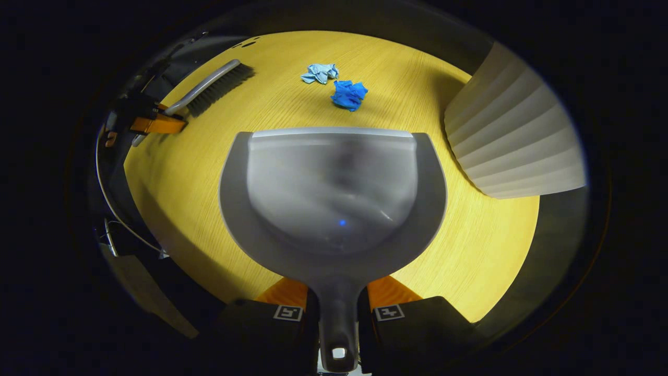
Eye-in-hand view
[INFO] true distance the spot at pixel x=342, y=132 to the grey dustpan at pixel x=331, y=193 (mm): 69
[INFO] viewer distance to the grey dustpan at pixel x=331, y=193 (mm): 161
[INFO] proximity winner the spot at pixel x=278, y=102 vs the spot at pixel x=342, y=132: spot at pixel x=342, y=132
